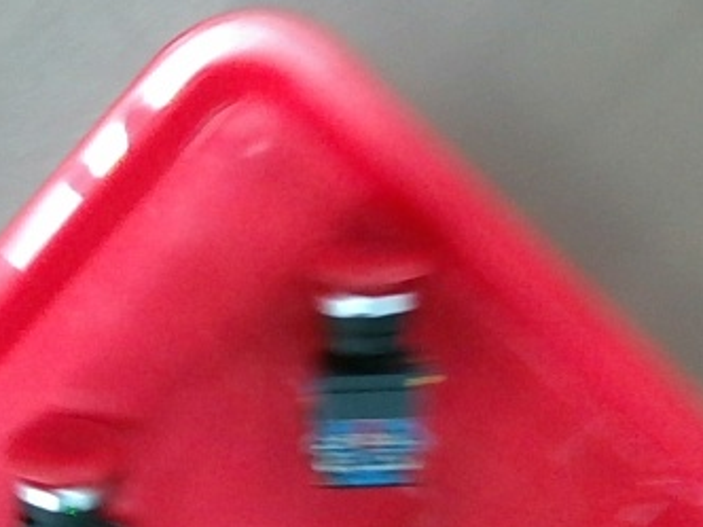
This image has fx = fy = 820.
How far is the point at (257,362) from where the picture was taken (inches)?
The depth is 11.2in.
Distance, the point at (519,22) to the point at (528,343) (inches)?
I get 4.3in.
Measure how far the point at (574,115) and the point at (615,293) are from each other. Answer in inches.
About 2.6in apart.
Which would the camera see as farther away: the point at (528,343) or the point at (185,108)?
Farther: the point at (528,343)
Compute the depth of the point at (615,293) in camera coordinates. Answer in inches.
Its depth is about 11.9in.
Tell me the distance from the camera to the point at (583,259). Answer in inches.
The camera is 11.8in from the point at (583,259).
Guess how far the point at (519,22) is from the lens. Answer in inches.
Close to 11.1in.
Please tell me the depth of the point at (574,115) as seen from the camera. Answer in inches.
11.4in.
